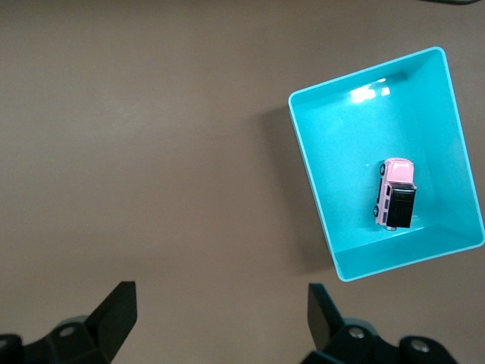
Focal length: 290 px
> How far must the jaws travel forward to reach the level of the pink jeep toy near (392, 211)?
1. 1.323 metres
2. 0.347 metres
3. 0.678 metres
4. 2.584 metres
2
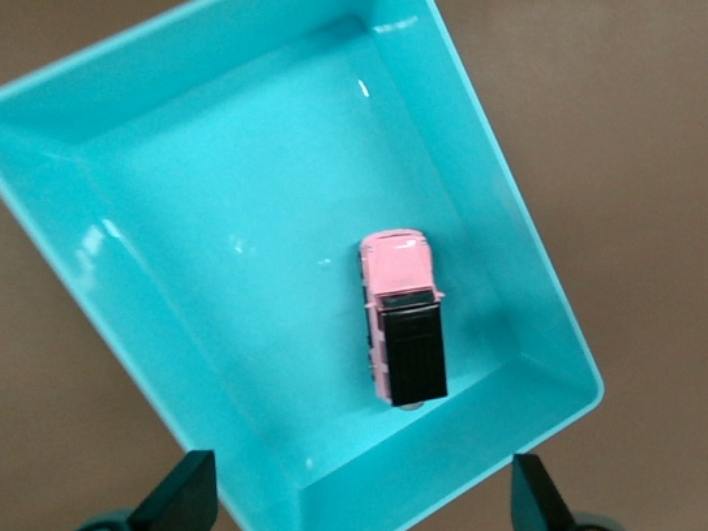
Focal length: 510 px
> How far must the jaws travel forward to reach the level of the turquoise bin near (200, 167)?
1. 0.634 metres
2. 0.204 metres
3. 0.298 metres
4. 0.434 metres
2
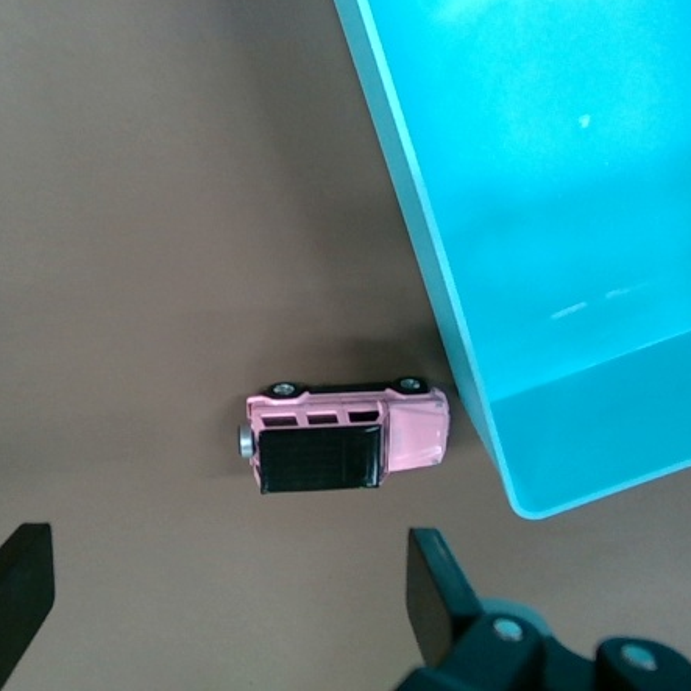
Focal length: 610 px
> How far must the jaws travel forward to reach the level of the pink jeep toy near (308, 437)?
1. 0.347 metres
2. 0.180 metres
2
